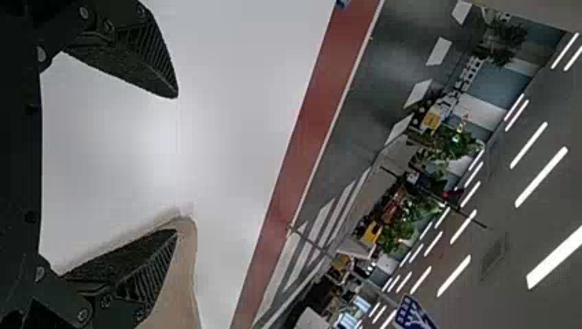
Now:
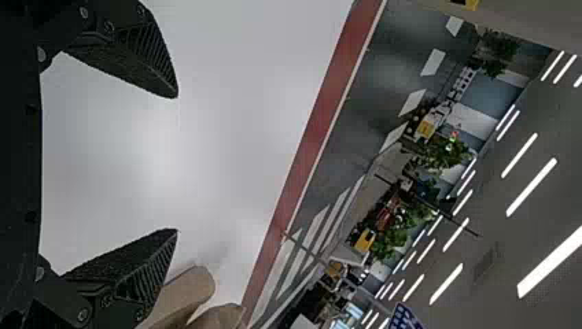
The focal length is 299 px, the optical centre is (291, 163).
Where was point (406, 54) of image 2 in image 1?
[411, 43]
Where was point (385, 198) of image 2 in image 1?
[391, 190]
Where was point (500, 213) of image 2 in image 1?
[508, 204]
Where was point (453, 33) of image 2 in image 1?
[459, 21]
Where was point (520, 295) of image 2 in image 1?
[530, 286]
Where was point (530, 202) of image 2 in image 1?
[540, 192]
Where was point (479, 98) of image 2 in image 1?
[487, 88]
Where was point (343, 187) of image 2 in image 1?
[349, 179]
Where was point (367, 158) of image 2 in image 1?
[372, 150]
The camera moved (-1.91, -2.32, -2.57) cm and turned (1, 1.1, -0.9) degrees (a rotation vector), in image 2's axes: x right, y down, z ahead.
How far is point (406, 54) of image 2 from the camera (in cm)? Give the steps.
Same point in image 1: (411, 43)
Lens distortion: small
Without the rotation = (411, 43) rotated by (-1, -1.1, 0.9) degrees = (405, 52)
Shift in y = 52 - 54 = -2 px, too small to triangulate
Estimated depth: about 419.9 cm
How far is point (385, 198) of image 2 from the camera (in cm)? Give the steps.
Same point in image 1: (391, 190)
Lens distortion: small
Without the rotation = (391, 190) rotated by (-1, -1.1, 0.9) degrees = (384, 197)
Shift in x = 384 - 385 = -1 px, too small to triangulate
Estimated depth: about 986.2 cm
